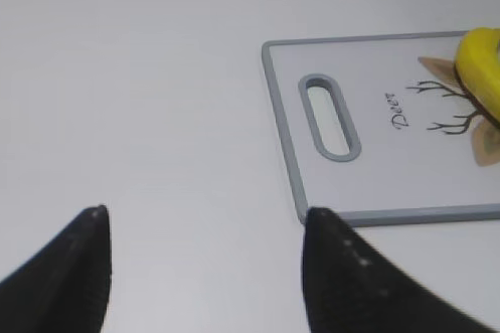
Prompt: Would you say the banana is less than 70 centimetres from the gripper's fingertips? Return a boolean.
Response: true

